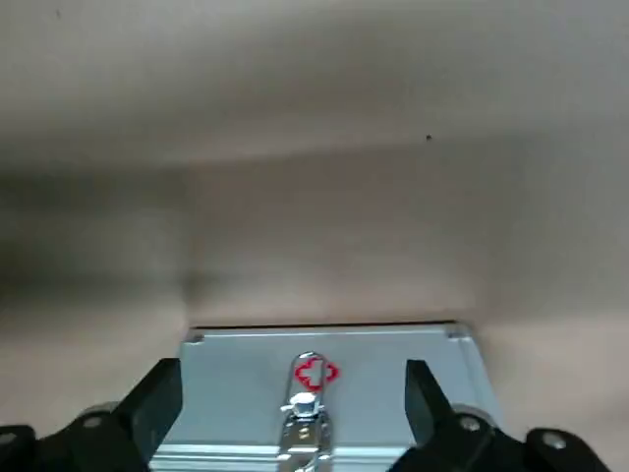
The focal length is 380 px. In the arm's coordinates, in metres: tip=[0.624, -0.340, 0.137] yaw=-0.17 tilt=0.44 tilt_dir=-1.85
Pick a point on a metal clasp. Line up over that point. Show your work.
Metal clasp: at (307, 428)
Spot straight below the gripper: (317, 209)
Error right in the picture ≈ 0.000 m
Error up in the picture ≈ -0.099 m
Picture right, in the arm's axes = (cos(yaw), sin(yaw)) = (cos(-0.17), sin(-0.17)) = (0.986, -0.169)
Picture up, in the arm's axes = (-sin(yaw), cos(yaw)) = (0.169, 0.986)
Move = error right × picture right + error up × picture up = 0.000 × (0.986, -0.169) + (-0.099) × (0.169, 0.986) = (-0.017, -0.098) m
Target = tip + move = (0.624, -0.340) + (-0.017, -0.098) = (0.607, -0.438) m
Distance to move = √((-0.017)² + (-0.098)²) = 0.099 m
Lined up already (within 0.02 m)? 0.099 ≥ 0.02, so no
